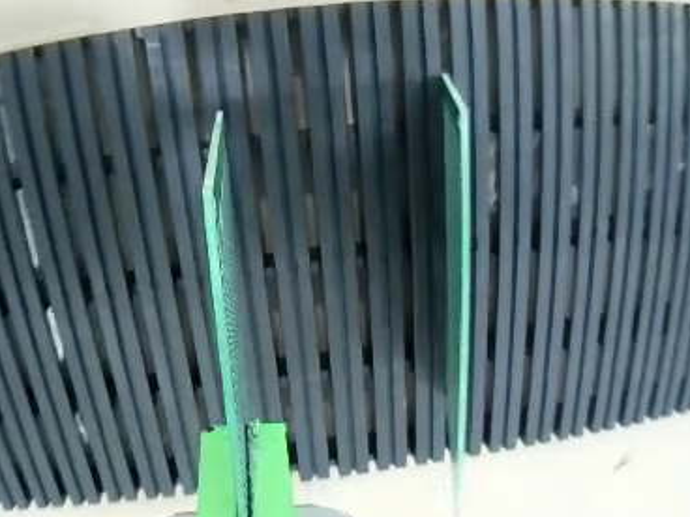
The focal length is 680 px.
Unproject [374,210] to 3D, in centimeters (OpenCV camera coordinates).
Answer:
(1.0, -1.6, 22.6)

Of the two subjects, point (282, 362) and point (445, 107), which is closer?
point (445, 107)

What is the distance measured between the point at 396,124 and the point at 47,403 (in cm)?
16.0

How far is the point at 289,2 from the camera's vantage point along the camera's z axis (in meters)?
0.22

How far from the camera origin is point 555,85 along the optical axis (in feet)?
0.73

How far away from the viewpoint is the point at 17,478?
0.798 feet

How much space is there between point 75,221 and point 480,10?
0.15 metres

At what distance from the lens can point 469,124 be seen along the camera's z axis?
0.22 m

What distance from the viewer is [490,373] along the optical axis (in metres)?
0.26

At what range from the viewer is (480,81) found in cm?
21.5

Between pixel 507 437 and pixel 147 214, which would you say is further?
pixel 507 437

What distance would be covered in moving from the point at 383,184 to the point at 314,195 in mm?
24

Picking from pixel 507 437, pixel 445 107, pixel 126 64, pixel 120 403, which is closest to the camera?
pixel 126 64

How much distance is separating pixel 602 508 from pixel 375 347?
18.1 centimetres

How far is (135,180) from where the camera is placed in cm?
21.2

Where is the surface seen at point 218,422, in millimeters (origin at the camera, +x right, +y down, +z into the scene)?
(-47, 62, 248)

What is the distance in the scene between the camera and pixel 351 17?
20.2 cm

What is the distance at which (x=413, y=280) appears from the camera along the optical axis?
23.9 cm

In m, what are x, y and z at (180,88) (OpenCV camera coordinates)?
(-0.050, -0.053, 0.203)

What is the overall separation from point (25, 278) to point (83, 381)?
4.4 cm

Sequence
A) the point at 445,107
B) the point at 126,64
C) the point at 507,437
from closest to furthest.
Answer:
1. the point at 126,64
2. the point at 445,107
3. the point at 507,437

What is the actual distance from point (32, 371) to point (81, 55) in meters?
0.11
